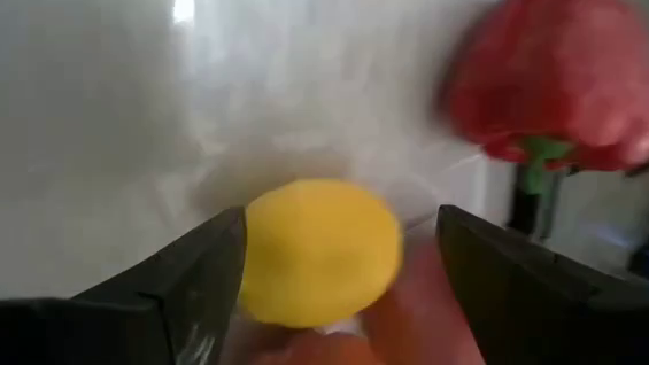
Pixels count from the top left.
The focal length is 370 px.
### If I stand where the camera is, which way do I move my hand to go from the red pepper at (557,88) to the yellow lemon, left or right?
left

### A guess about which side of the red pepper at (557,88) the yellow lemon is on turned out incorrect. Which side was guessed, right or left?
right

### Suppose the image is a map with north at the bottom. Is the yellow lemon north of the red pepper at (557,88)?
yes

